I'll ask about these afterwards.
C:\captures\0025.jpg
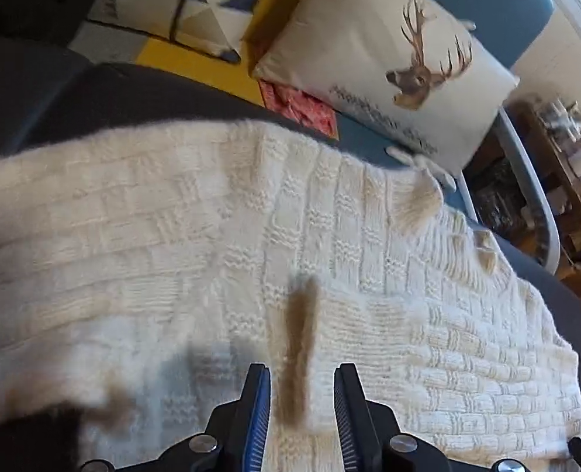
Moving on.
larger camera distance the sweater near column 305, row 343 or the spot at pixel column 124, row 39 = the spot at pixel column 124, row 39
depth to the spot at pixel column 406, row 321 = 20 cm
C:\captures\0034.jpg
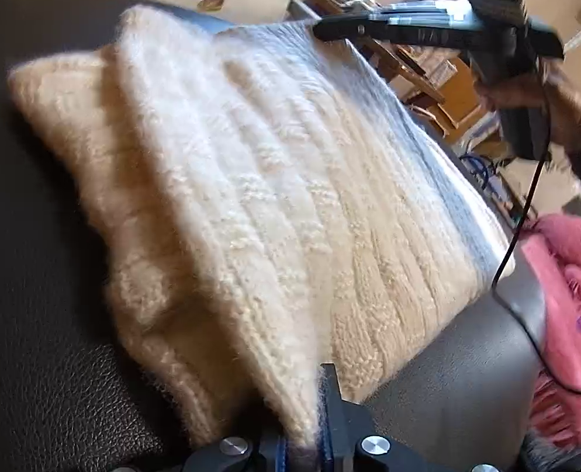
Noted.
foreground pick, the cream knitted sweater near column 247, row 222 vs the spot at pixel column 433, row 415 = the cream knitted sweater near column 247, row 222
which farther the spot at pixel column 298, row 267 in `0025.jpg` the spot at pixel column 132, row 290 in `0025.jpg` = the spot at pixel column 298, row 267 in `0025.jpg`
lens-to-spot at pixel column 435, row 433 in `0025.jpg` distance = 17 cm
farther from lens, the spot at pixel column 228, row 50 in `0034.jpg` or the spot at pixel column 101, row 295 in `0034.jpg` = the spot at pixel column 228, row 50 in `0034.jpg`
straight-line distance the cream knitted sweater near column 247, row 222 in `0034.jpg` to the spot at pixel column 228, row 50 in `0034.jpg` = 14 cm
